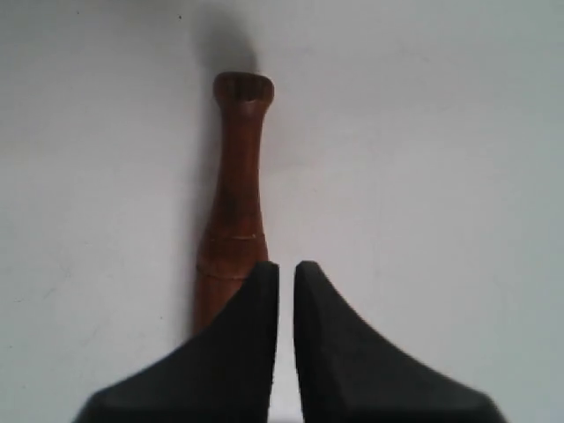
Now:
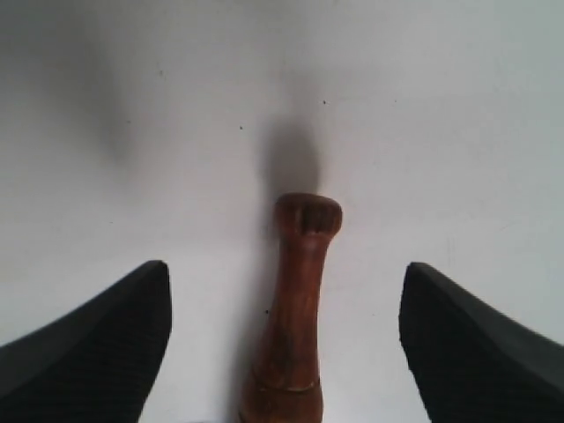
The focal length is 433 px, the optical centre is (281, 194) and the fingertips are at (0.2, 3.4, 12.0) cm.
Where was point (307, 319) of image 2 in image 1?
[249, 177]
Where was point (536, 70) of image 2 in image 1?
out of view
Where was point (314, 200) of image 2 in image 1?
[246, 75]
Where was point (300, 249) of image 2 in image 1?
[237, 116]
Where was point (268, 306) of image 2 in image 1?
[215, 177]
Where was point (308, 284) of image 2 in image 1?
[248, 146]
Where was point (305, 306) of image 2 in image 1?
[245, 165]
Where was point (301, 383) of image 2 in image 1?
[245, 233]
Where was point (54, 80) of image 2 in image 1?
out of view
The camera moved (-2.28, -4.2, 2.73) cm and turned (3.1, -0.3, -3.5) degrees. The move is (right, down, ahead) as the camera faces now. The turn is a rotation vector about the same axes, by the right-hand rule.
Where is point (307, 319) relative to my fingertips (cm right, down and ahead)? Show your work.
Match in image 1: (249, 177)
Lens distortion: small
With the camera's turn undone = (249, 177) rotated by (-3.1, 0.3, 3.5) degrees = (252, 199)
Disparity in y = 199 - 319 = -120 px
Pixels from centre = 199 - 194 = 5 px
Depth = (focal length * move down - pixels from centre * move ahead) / disparity = (433 * (-4.2) - 5 * 2.73) / (-120) = (-1818.6 - 13.65) / (-120) = -1832.25 / (-120) = 15.3 cm
Right of the camera = (x - centre x) * depth / focal length = (307 - 281) * 15.3 / 433 = 0.9 cm
Down from the camera = (y - centre y) * depth / focal length = (319 - 194) * 15.3 / 433 = 4.4 cm
From the fingertips = (right, down, depth) - fingertips = (0.9, 4.4, 15.3) - (0.2, 3.4, 12.0) = (0.7, 1.0, 3.3) cm
Is that point where the fingertips would close? no
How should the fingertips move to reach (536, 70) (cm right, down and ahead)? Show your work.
Match in image 1: out of view, so can't triangulate
Estimated depth: about 18.4 cm
Right of the camera: about 10.7 cm
Down from the camera: about -5.2 cm
From the fingertips = (right, down, depth) - fingertips = (10.7, -5.2, 18.4) - (0.2, 3.4, 12.0) = (10.5, -8.6, 6.4) cm
Is that point where the fingertips would close? no
